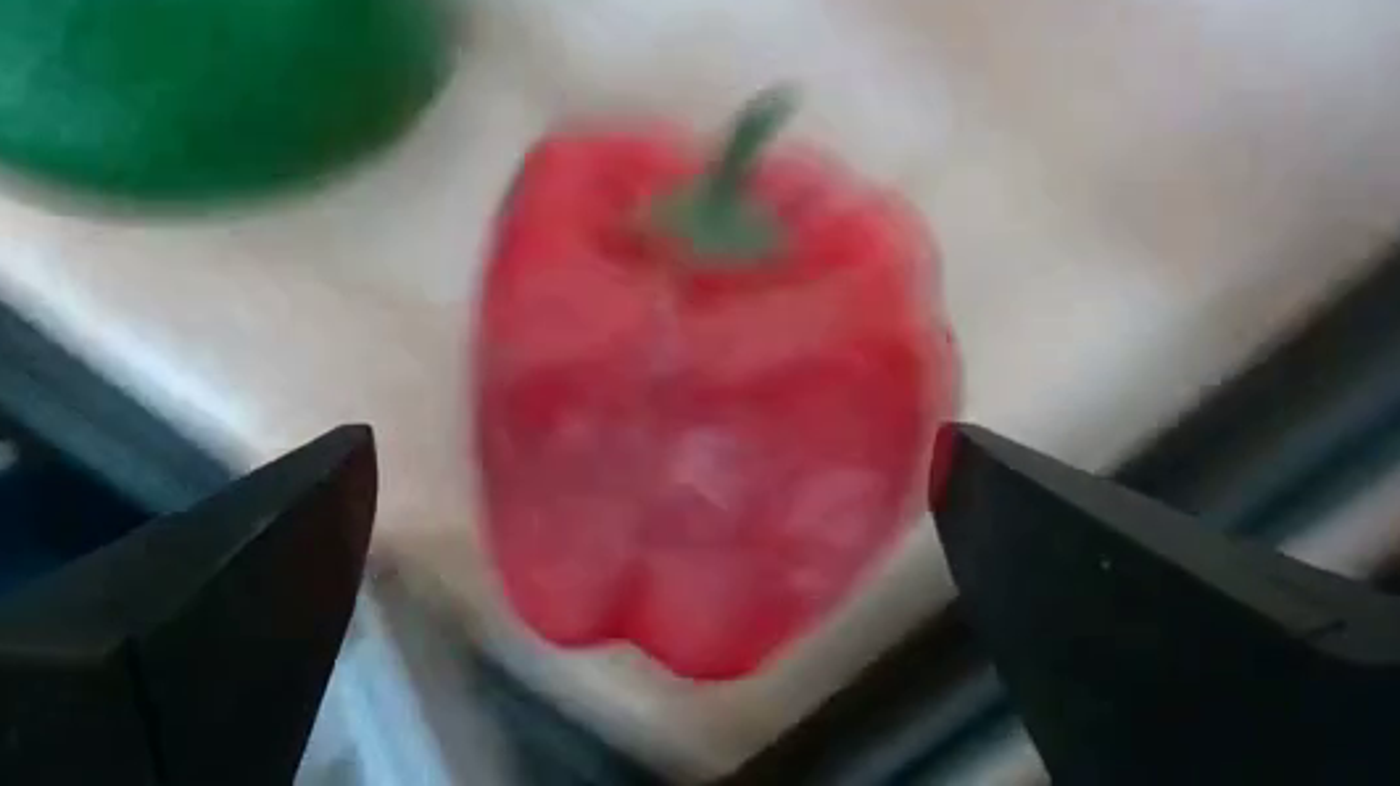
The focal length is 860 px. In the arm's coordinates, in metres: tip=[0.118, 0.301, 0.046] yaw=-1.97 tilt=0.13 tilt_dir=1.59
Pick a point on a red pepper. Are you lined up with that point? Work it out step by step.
Red pepper: pixel (705, 423)
Spot straight below the gripper: (661, 463)
Gap right in the picture ≈ 0.005 m
Gap up in the picture ≈ 0.006 m
Picture right, in the arm's axes = (cos(yaw), sin(yaw)) = (cos(-1.97), sin(-1.97)) = (-0.389, -0.921)
Picture up, in the arm's axes = (-sin(yaw), cos(yaw)) = (0.921, -0.389)
Move = gap right * picture right + gap up * picture up = 0.005 * (-0.389, -0.921) + 0.006 * (0.921, -0.389) = (0.004, -0.007) m
Target = tip + move = (0.118, 0.301) + (0.004, -0.007) = (0.122, 0.294) m
Distance to move = sqrt(0.004^2 + (-0.007)^2) = 0.008 m
Lined up (within 0.02 m)? 0.008 < 0.02, so yes
